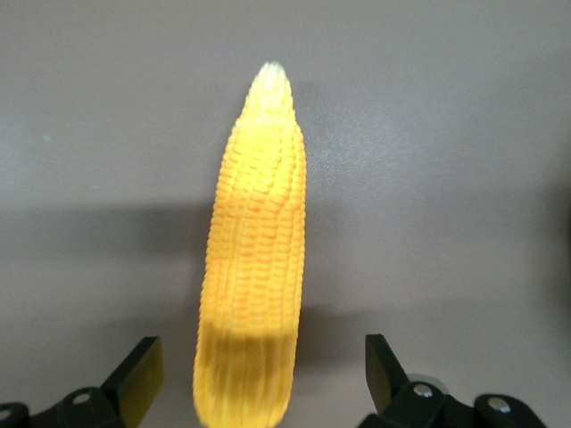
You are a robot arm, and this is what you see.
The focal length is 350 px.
Q: As seen in the photo, which lies farther from the camera: the corn at (254,259) or the spot at (20,237)? Reply in plain English.
A: Given the corn at (254,259) and the spot at (20,237), the farther one from the lens is the spot at (20,237).
Q: i need the depth for the spot at (191,135)
(Unit: centimetres) Reply in plain English.
A: The spot at (191,135) sits 18.5 cm from the camera.
Q: the spot at (385,115) further than 8.5 cm from cam
(yes/no)
A: Yes
Q: the depth at the spot at (296,207)? (Unit: centimetres) Reply in plain English.
A: The image puts the spot at (296,207) at a depth of 15.2 cm.
